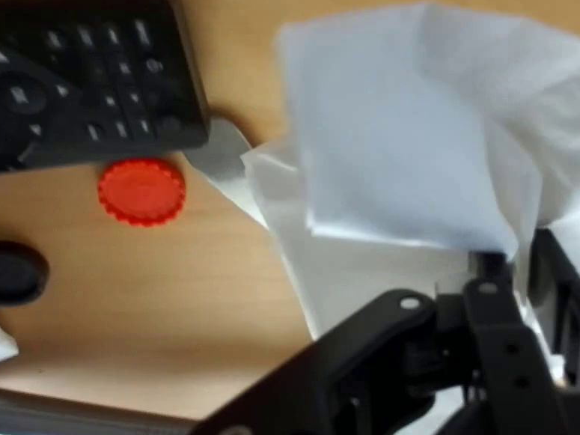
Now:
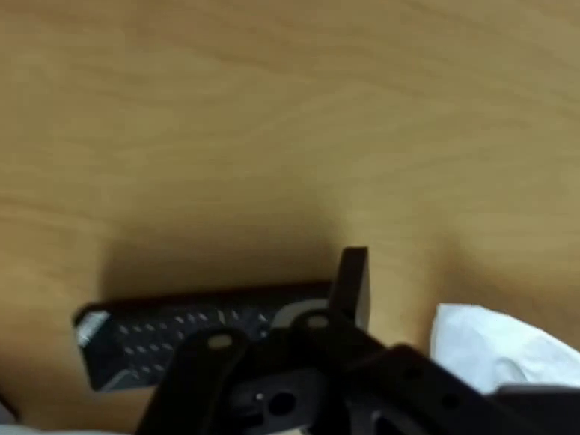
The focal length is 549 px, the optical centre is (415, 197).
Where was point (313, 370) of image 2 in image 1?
on the gripper
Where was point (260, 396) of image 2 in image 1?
on the gripper
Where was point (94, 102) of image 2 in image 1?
out of view
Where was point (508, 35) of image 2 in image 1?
out of view
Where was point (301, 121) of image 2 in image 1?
out of view
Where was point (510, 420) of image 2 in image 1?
on the gripper
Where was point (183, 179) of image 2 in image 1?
out of view
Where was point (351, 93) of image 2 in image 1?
out of view
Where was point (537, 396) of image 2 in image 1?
on the gripper
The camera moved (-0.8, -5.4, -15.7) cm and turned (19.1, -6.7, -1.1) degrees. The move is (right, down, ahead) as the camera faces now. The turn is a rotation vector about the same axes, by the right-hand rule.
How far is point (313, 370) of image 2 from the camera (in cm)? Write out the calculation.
In image 1: it moves with the camera, so can't triangulate
Estimated depth ≈ 10.7 cm
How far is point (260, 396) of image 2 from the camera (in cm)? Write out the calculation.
In image 1: it moves with the camera, so can't triangulate
Estimated depth ≈ 10.8 cm
